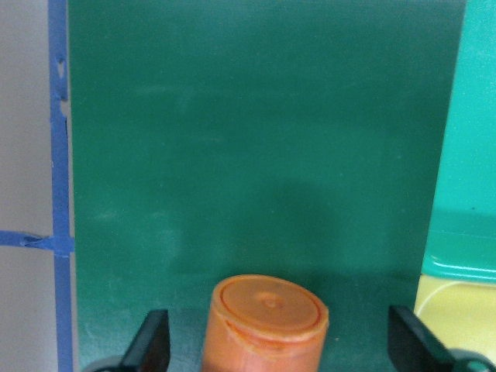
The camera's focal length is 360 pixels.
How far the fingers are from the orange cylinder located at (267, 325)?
Approximately 0.03 metres
